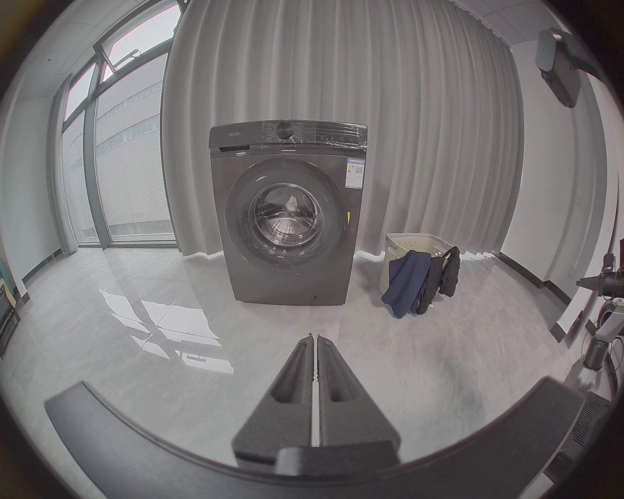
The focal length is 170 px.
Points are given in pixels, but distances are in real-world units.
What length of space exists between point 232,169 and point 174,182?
2.865ft

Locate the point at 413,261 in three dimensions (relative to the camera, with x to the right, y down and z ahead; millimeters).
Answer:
(452, 54, 684)

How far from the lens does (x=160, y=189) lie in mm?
1204

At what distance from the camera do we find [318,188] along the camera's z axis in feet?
2.005

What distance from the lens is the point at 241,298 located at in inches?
33.15

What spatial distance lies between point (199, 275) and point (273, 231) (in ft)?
2.554

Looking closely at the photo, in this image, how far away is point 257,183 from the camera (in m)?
0.597

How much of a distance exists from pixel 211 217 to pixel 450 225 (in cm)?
208.0

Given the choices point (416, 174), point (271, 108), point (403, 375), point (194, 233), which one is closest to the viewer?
point (403, 375)

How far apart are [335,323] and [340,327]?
3.3cm

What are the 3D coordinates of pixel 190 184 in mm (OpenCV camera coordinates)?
(-886, -473, 1031)

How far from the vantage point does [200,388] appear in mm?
432

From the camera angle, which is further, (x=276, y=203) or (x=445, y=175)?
(x=445, y=175)

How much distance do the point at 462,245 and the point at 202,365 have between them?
7.382ft

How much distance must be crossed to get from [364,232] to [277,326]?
39.12 inches

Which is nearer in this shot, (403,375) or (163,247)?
(403,375)

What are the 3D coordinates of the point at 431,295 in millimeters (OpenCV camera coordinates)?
(621, 239, 749)

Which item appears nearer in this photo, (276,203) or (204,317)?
(276,203)

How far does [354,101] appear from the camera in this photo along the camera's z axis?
0.887 metres

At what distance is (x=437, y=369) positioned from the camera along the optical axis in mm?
507

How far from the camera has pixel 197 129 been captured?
0.873 m

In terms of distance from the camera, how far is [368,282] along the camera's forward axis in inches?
42.43

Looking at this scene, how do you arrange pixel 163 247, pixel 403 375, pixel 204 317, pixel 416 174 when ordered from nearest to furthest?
pixel 403 375 → pixel 204 317 → pixel 416 174 → pixel 163 247
